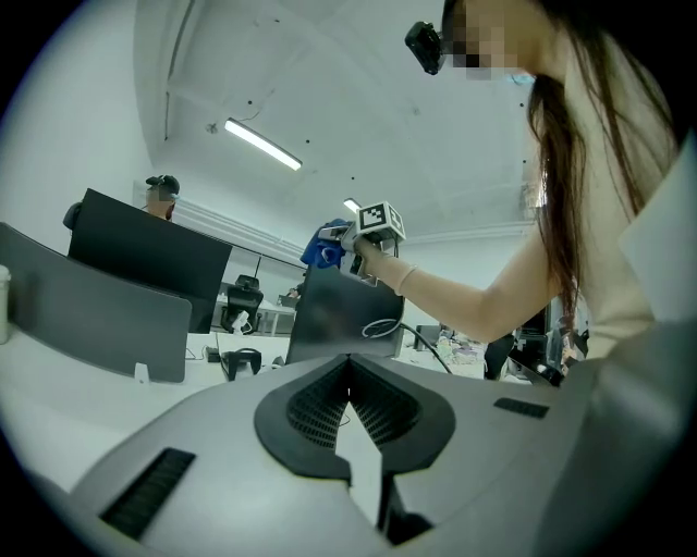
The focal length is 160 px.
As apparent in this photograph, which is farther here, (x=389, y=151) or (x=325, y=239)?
(x=389, y=151)

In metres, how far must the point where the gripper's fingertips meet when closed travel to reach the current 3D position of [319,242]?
0.323

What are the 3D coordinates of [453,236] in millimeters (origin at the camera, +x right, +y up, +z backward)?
(2235, 815, -3012)

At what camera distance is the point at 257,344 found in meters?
0.847

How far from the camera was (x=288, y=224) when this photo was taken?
3.450 m

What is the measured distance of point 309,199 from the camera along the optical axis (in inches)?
138.52

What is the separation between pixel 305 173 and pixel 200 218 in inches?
82.13

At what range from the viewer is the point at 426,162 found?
2.179m

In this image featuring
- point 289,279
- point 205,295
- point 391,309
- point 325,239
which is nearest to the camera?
point 325,239

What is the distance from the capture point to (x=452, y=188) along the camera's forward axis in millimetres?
2518

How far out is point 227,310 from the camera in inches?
80.87

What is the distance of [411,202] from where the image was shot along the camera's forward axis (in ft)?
10.480

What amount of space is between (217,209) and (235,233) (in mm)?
573

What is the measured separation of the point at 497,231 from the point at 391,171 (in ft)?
7.437

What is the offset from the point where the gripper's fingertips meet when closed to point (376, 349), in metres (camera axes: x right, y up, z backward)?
(0.126, -0.274, -0.572)

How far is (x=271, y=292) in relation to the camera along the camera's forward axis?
138.31 inches

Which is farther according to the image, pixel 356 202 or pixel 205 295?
pixel 356 202

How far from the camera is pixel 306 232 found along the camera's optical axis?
3.771m

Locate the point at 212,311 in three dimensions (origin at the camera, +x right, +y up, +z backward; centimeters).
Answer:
(-50.4, -13.7, -51.9)

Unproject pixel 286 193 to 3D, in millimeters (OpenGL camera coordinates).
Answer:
(-1306, 1846, -3327)

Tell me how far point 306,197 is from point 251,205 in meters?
1.216

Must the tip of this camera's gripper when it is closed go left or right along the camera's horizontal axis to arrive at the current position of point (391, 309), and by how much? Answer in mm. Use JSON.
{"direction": "right", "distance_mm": 208}

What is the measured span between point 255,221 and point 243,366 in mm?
3131

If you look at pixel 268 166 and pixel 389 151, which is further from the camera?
pixel 268 166

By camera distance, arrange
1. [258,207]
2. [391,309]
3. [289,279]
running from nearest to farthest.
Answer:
[391,309], [258,207], [289,279]

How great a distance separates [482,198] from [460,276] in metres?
1.633

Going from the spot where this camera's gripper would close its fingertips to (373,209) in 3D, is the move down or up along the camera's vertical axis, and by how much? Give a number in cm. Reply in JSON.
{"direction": "up", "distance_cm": 18.4}
